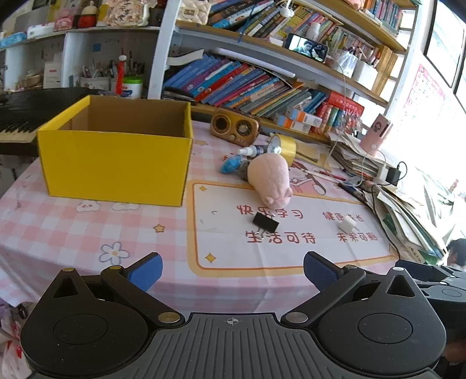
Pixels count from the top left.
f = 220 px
If I tell someone to run a cable straight from the camera to one object, which needs less cable, the pink plush pig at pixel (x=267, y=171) or the brown retro radio?
=> The pink plush pig.
To bring the camera into contact with one of the brown retro radio or the black binder clip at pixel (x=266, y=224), which needs more travel?
=> The brown retro radio.
